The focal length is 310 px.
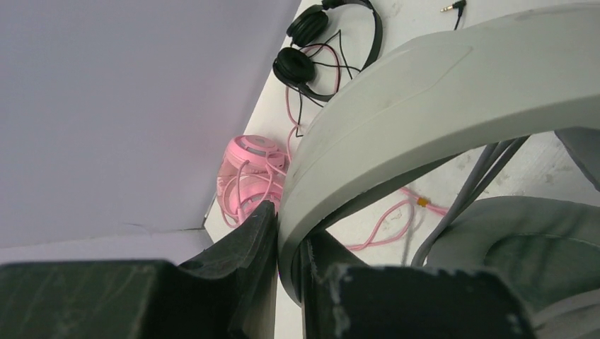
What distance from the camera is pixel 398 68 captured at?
0.275 feet

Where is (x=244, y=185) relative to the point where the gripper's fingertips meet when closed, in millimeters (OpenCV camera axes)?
(-82, 3, 347)

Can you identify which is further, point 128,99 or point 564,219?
point 128,99

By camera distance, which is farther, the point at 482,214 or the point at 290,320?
the point at 290,320

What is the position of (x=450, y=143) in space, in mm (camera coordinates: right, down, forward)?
(33, -7, 67)

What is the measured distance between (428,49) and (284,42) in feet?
1.896

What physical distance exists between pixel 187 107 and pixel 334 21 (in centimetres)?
30.7

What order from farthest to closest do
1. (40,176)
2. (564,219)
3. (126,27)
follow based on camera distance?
(40,176) > (126,27) > (564,219)

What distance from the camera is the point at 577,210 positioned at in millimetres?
156

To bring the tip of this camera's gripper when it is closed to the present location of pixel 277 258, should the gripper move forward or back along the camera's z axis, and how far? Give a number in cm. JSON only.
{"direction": "back", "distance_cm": 3.5}

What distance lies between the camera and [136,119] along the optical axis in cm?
53.5

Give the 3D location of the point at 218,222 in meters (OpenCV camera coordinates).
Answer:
(-0.192, 0.119, 0.733)

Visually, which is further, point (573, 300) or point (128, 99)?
point (128, 99)

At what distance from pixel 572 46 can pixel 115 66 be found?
54.4 centimetres

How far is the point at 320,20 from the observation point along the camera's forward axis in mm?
483

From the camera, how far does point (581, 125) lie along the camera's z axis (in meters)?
0.059

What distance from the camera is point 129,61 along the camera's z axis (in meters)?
0.472

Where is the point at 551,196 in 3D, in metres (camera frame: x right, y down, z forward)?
(0.249, 0.023, 0.298)

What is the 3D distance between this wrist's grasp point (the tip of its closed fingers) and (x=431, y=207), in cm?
28.4

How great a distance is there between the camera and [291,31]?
49.6cm

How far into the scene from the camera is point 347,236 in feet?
1.537

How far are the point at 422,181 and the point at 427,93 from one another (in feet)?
1.123

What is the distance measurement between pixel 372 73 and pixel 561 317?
0.138m

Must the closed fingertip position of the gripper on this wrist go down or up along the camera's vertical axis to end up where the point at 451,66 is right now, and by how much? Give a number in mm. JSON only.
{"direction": "up", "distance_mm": 42}

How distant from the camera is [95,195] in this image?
22.75 inches

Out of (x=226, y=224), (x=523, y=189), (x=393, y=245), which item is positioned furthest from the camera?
(x=226, y=224)

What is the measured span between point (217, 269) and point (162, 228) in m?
0.729
